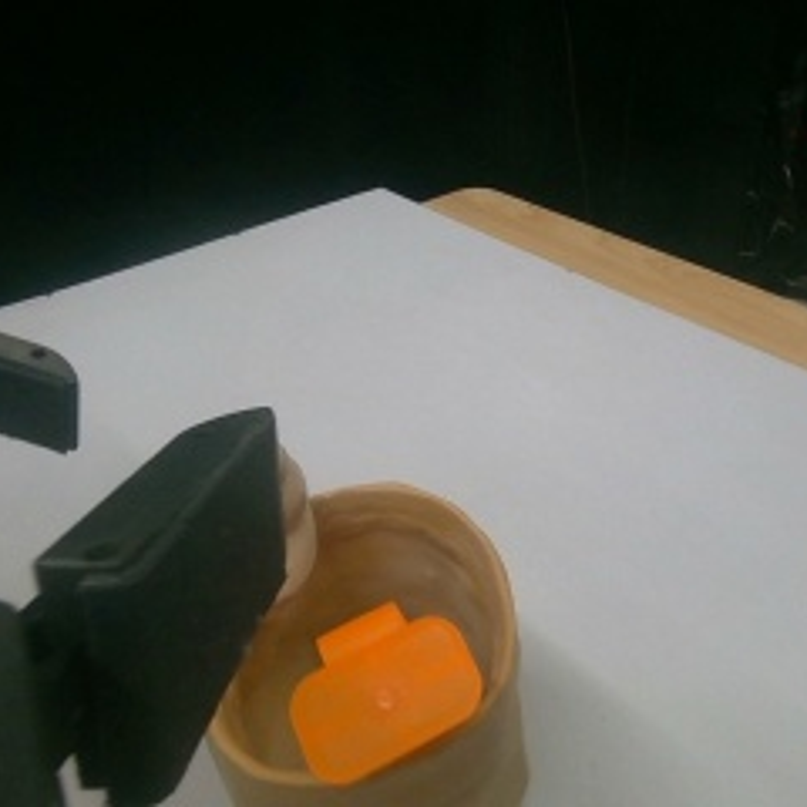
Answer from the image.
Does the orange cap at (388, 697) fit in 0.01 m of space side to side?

no

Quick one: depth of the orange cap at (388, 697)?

0.10 m

